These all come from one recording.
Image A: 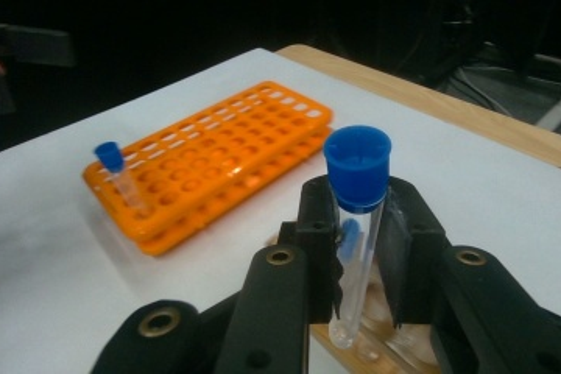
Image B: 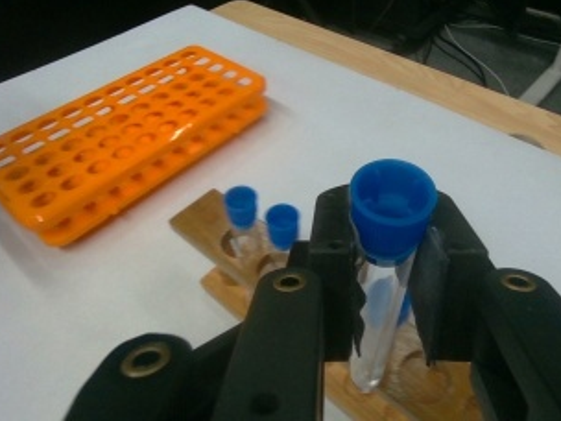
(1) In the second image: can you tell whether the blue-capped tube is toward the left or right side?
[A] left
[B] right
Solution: [B] right
